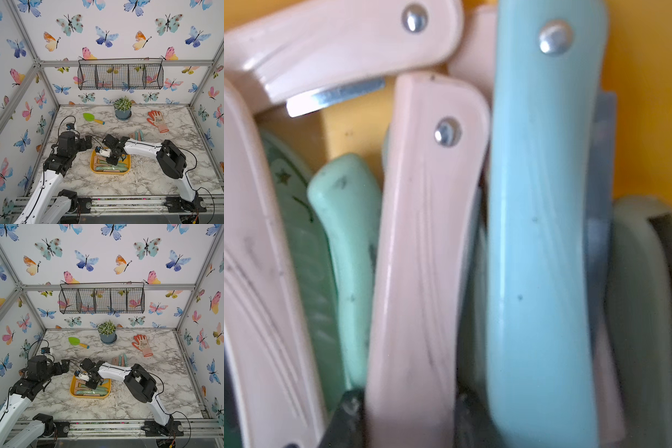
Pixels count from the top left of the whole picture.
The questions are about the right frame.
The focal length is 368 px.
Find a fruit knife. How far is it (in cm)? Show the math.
Position in the image: (411, 275)
Edges: (374, 293), (460, 302)
Size in pixels = √((460 − 374)² + (302 − 293)²) = 86 px
Actual size ≈ 1.8 cm
Depth = focal length × actual size ÷ size in pixels = 368 × 1.8 ÷ 86 = 7.7 cm
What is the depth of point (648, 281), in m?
0.070
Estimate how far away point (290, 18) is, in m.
0.083
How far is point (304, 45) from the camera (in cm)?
8.4
